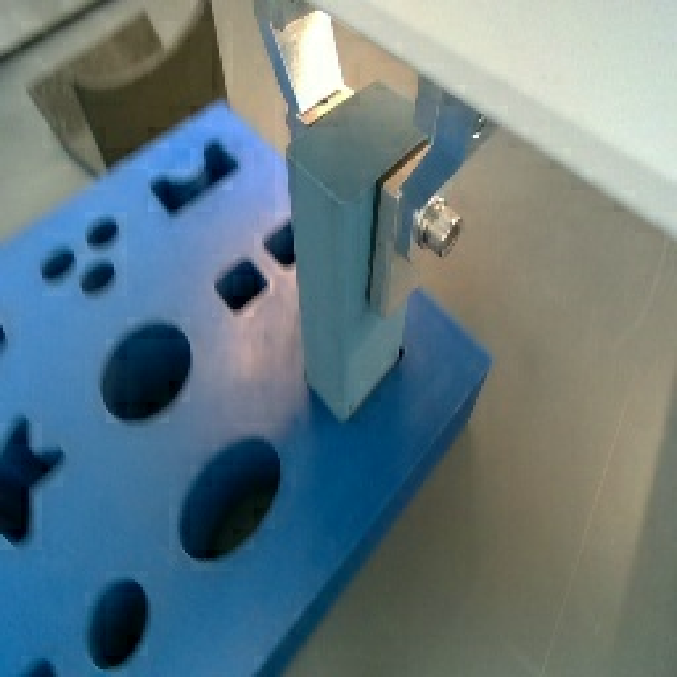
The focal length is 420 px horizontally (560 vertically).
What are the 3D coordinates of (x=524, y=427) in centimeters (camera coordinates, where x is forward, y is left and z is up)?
(23.3, -11.0, -3.6)

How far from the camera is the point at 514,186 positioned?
0.320 metres

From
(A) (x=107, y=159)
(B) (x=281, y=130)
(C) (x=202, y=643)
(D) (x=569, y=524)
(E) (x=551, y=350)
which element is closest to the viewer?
(C) (x=202, y=643)

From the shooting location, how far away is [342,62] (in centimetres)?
40.5

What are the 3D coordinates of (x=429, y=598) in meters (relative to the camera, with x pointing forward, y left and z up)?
(0.195, -0.047, -0.092)

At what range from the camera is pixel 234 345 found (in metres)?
0.200

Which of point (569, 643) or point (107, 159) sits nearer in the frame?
point (569, 643)

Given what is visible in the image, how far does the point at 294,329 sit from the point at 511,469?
129 millimetres

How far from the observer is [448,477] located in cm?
22.1

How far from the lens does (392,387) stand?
0.189 metres

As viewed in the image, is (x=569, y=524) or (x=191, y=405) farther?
(x=569, y=524)

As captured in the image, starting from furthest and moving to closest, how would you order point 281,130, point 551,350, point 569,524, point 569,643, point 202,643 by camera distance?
point 281,130
point 551,350
point 569,524
point 569,643
point 202,643

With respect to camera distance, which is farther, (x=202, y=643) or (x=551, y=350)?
(x=551, y=350)

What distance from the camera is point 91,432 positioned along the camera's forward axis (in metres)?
0.182

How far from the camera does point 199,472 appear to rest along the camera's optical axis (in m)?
0.173

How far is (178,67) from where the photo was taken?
320mm

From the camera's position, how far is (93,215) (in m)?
0.243

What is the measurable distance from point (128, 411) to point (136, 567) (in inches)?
3.01

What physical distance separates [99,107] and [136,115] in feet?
0.093

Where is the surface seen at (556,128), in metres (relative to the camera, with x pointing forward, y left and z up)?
(0.068, -0.037, 0.026)

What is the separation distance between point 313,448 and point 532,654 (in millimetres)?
122

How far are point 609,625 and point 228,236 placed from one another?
0.781 ft

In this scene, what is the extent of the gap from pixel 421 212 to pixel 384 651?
0.492 ft
